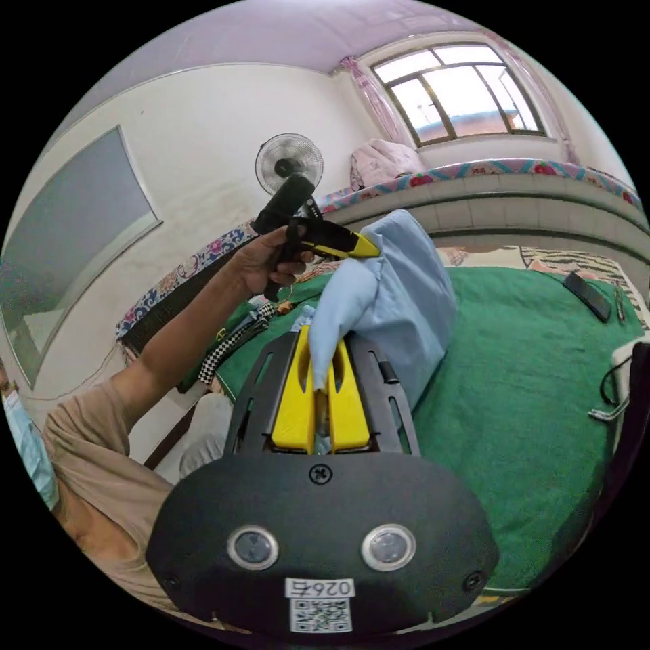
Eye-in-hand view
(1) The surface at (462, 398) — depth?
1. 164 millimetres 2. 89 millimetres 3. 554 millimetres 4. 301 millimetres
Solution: 4
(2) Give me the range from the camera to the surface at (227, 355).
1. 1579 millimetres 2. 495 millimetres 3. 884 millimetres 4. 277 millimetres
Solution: 3
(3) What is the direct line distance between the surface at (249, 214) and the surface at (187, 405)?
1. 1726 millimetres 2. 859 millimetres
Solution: 1
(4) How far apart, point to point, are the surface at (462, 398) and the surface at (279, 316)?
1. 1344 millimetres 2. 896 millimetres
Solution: 2
